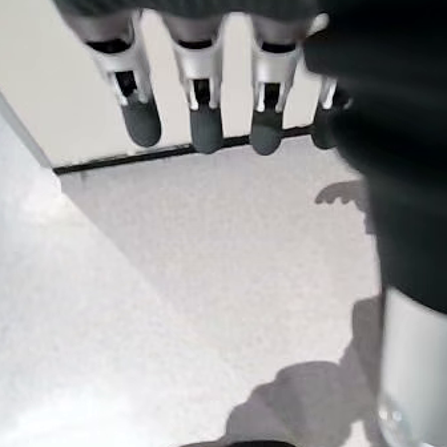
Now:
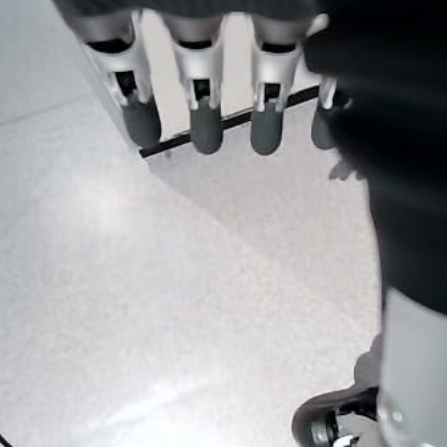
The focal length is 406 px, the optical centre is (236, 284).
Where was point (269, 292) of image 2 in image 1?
[157, 332]
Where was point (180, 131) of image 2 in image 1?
[99, 156]
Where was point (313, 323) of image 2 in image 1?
[194, 371]
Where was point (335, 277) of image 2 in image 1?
[225, 326]
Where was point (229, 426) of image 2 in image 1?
out of view
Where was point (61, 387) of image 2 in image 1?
out of view
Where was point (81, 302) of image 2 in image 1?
out of view
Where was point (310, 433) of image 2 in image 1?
out of view
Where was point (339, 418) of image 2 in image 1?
out of view
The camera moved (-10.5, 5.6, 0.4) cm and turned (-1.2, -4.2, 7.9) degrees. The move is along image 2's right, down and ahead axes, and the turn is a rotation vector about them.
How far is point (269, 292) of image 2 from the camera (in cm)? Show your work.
Match in image 1: (157, 332)
Lens distortion: small
Corrected for the turn = (157, 332) rotated by (1.2, 4.2, -7.9) degrees = (194, 331)
Parallax in x = 194 - 269 = -75 px
Pixels from centre = 194 - 236 = -42 px
Depth = (focal length * move right - pixels from centre * move ahead) / parallax = (406 * (-10.5) - (-42) * 0.4) / (-75) = (-4263 - (-16.8)) / (-75) = -4246.2 / (-75) = 56.6 cm
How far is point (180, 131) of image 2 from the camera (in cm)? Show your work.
Match in image 1: (99, 156)
Lens distortion: small
Corrected for the turn = (99, 156) rotated by (1.2, 4.2, -7.9) degrees = (114, 167)
Parallax in x = 114 - 180 = -66 px
Pixels from centre = 114 - 236 = -122 px
Depth = (focal length * move right - pixels from centre * move ahead) / parallax = (406 * (-10.5) - (-122) * 0.4) / (-66) = (-4263 - (-48.8)) / (-66) = -4214.2 / (-66) = 63.9 cm
